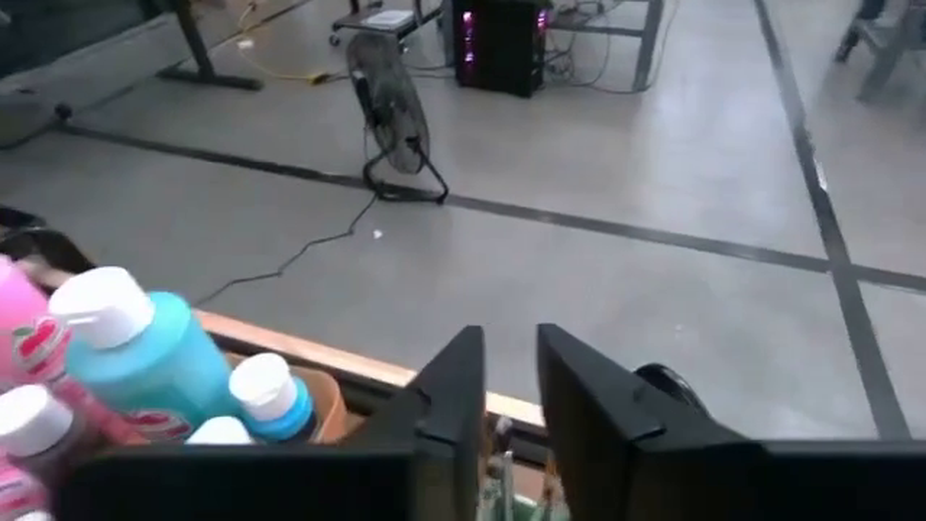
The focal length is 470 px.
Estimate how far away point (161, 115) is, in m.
2.451
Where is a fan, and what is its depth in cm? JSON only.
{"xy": [384, 87], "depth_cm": 164.5}
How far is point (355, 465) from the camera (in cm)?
3.5
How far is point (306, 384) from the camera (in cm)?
26.1
